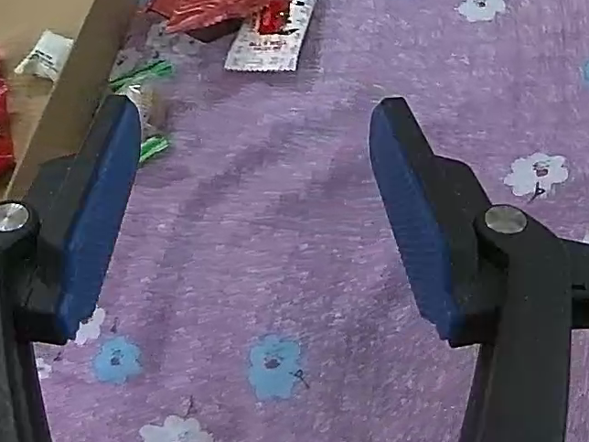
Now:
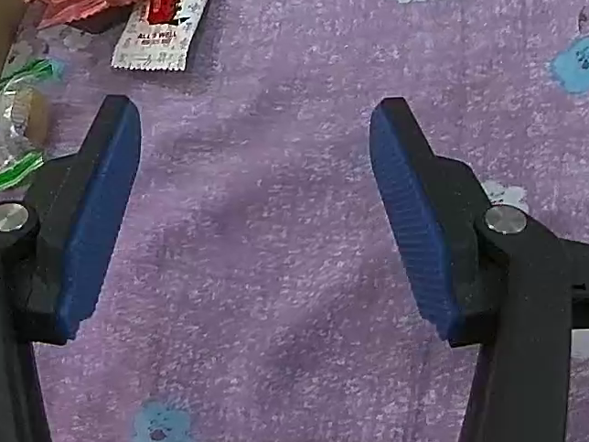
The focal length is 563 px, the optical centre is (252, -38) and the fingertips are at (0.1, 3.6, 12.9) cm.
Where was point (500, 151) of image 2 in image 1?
[547, 131]
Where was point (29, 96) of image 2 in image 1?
[150, 92]
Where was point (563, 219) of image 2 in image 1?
out of view
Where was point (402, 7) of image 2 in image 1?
[470, 25]
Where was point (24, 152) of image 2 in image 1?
[147, 137]
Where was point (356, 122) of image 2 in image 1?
[437, 111]
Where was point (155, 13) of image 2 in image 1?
[266, 25]
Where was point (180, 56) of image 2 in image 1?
[291, 60]
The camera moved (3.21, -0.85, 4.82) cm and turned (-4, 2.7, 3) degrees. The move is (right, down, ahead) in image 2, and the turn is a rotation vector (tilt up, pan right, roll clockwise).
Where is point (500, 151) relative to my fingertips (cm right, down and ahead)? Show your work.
In image 1: (547, 131)
Lens distortion: large, but it mostly cancels out here
With the camera's turn undone = (547, 131) rotated by (4, -2.7, -3) degrees = (516, 71)
Parallax in y = 71 - 151 = -80 px
Pixels from centre = 71 - (-38) = 109 px
Depth = (focal length × move down - pixels from centre × move ahead) / parallax = (563 × (-0.85) - 109 × 4.82) / (-80) = (-478.55 - 525.38) / (-80) = -1003.93 / (-80) = 12.5 cm
Right of the camera ≈ 6.2 cm
Down from the camera ≈ 4.7 cm
Offset = (right, down, depth) - fingertips = (6.2, 4.7, 12.5) - (0.1, 3.6, 12.9) = (6.1, 1.1, -0.4) cm
Between the fingers? no
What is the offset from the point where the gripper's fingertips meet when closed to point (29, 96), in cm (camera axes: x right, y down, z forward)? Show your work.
In image 1: (150, 92)
Lens distortion: too large to triangulate
Depth ≈ 20.9 cm
Right of the camera ≈ -8.9 cm
Down from the camera ≈ 5.4 cm
Offset = (right, down, depth) - fingertips = (-8.9, 5.4, 20.9) - (0.1, 3.6, 12.9) = (-9.0, 1.8, 8.0) cm
Between the fingers? no
